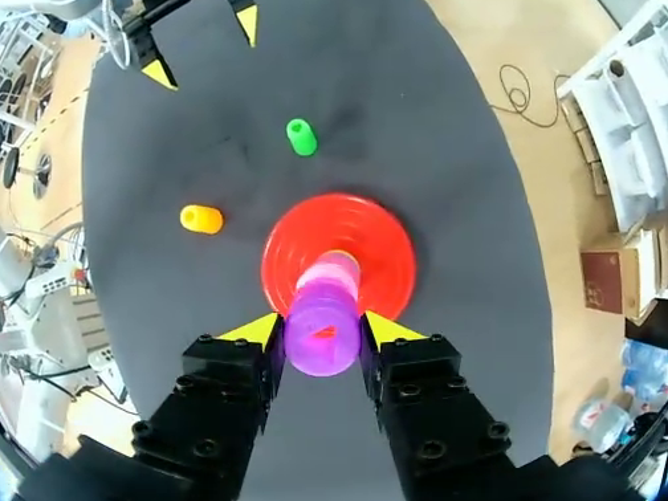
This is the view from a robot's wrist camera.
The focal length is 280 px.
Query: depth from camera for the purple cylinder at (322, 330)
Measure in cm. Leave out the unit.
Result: 11
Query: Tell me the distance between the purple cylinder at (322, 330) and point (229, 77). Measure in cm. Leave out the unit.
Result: 38
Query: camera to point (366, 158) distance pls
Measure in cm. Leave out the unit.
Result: 31
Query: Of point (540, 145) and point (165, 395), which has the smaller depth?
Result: point (165, 395)
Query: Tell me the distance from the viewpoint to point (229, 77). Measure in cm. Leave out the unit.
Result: 32
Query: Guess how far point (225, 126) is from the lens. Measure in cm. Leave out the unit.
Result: 33
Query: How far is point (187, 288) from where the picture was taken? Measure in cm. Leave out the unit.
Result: 34
